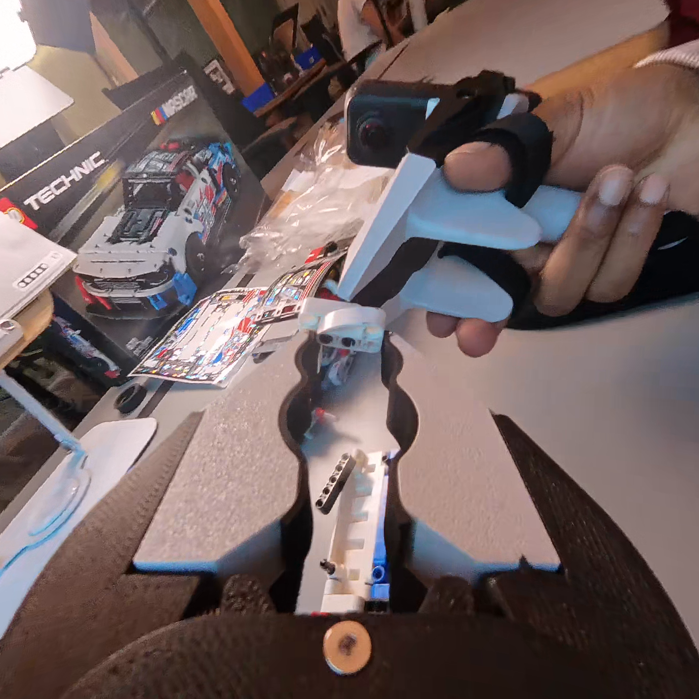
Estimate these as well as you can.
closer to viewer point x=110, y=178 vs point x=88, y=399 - Point x=110, y=178.
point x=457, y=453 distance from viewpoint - 83 mm.
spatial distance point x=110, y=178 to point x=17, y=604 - 503 mm.
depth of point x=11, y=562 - 386 mm.
